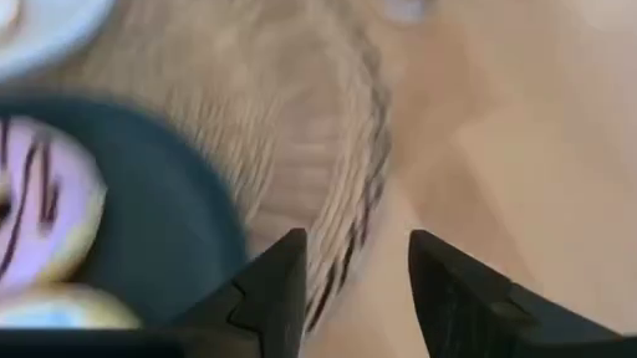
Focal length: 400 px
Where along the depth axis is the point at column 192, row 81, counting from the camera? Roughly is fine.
25 centimetres
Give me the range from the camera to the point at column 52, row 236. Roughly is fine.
17 centimetres
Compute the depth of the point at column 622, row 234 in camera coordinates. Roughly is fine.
24 centimetres
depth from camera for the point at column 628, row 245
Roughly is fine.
24 centimetres
